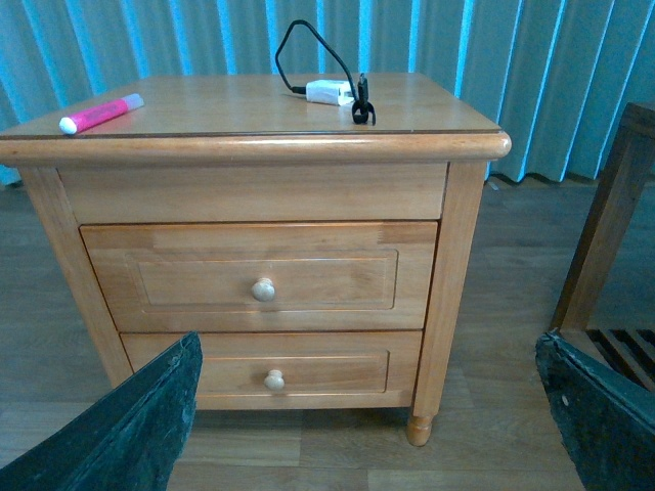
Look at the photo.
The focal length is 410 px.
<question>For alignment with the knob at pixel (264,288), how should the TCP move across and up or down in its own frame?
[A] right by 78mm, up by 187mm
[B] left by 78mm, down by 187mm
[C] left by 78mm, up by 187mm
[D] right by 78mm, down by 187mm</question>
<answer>[B] left by 78mm, down by 187mm</answer>
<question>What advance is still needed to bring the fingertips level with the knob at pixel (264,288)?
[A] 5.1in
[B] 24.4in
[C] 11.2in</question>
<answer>[C] 11.2in</answer>
